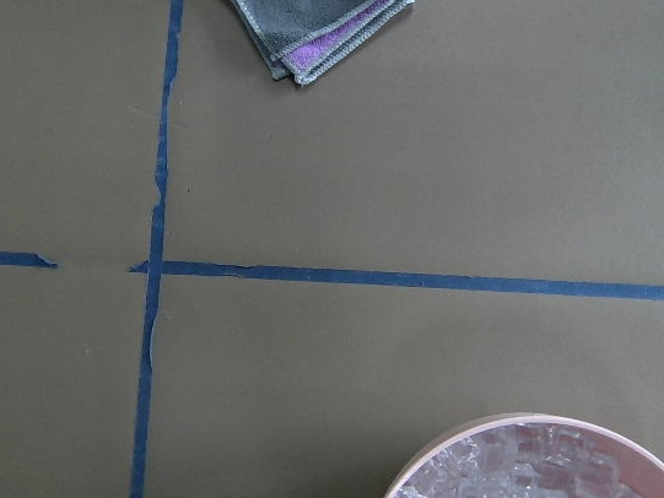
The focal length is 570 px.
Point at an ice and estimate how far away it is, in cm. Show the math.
Location: (599, 472)
Endpoints: (596, 495), (598, 451)
Apparent size = sqrt((598 - 596)^2 + (495 - 451)^2) = 44 px
Real size ≈ 2.7 cm
Depth = focal length * real size / apparent size = 570 * 2.7 / 44 = 35.0 cm
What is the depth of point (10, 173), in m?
0.430
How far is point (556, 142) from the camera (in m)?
0.412
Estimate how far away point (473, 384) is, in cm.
40.3
